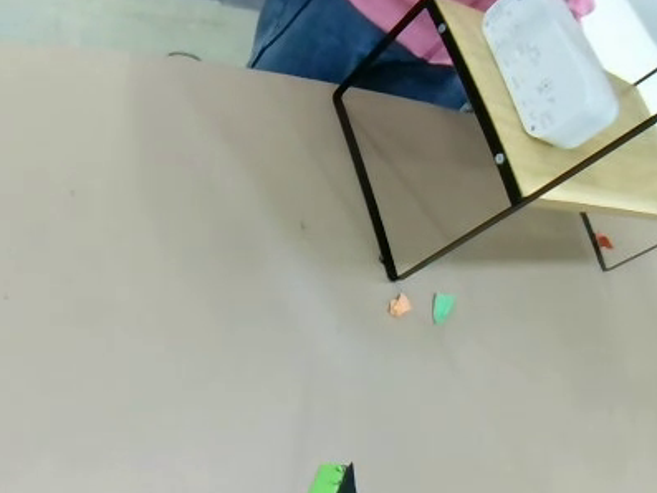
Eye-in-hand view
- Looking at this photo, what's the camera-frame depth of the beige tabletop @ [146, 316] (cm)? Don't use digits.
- Forty-three centimetres
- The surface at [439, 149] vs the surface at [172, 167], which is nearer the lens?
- The surface at [172, 167]
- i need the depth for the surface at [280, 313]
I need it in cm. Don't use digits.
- Fifty centimetres
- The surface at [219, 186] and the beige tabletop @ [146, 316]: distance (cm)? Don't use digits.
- Fourteen centimetres
